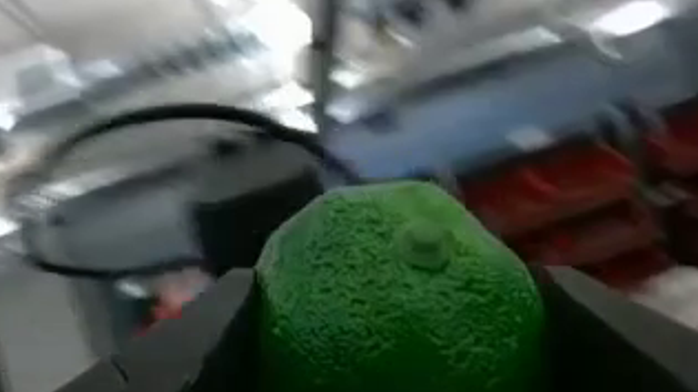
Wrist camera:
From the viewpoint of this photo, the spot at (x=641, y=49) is 490 cm away.
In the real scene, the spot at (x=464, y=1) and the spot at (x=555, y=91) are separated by 88 cm, point to point.
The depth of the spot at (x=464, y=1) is 490 cm.
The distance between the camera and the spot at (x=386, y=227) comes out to 10 cm.
